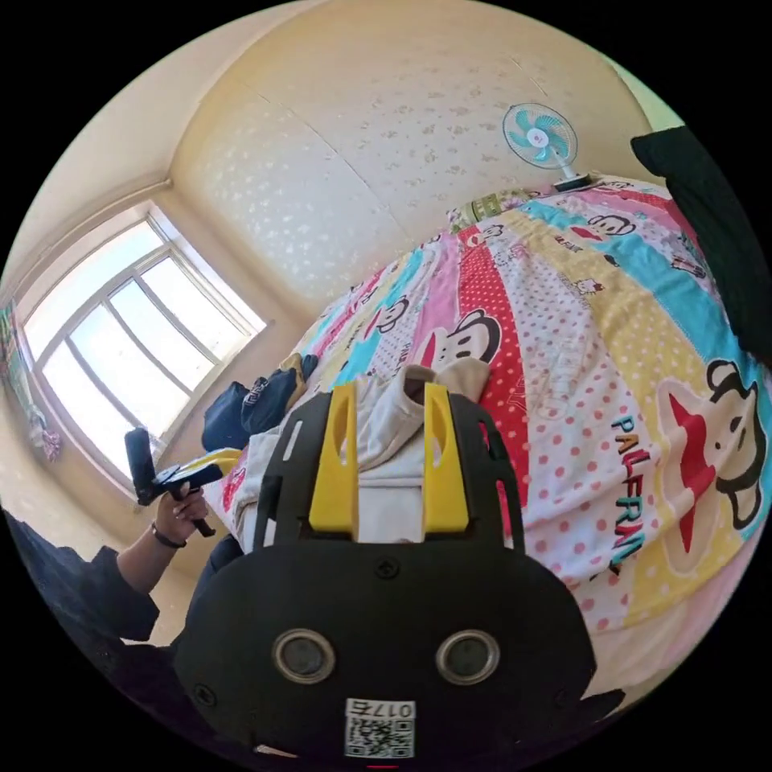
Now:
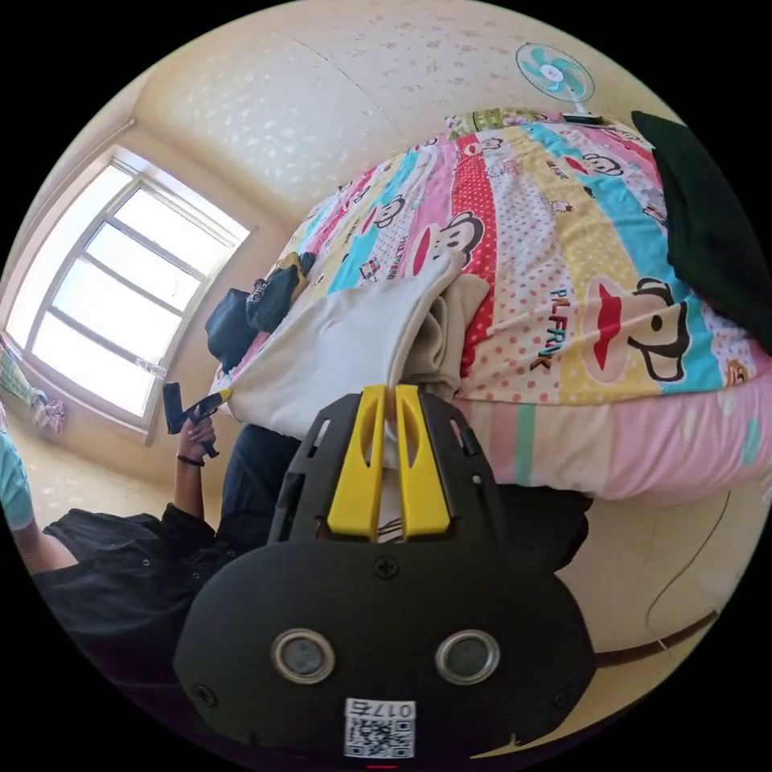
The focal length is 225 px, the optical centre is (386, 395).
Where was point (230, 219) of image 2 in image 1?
[248, 308]
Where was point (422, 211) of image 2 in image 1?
[427, 313]
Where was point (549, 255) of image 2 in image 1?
[594, 360]
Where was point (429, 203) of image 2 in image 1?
[434, 302]
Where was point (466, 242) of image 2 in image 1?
[480, 351]
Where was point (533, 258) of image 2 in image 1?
[575, 369]
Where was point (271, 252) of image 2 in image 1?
[285, 347]
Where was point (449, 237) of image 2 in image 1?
[457, 344]
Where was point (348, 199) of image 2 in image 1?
[357, 299]
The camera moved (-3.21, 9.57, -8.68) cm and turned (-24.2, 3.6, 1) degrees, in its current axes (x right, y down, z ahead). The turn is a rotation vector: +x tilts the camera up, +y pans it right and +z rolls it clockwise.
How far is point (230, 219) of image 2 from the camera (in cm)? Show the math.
Match in image 1: (248, 308)
Lens distortion: too large to triangulate
Depth by eye ~ 121.6 cm
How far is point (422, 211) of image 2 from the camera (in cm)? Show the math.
Match in image 1: (427, 313)
Lens distortion: too large to triangulate
Depth by eye ~ 48.9 cm
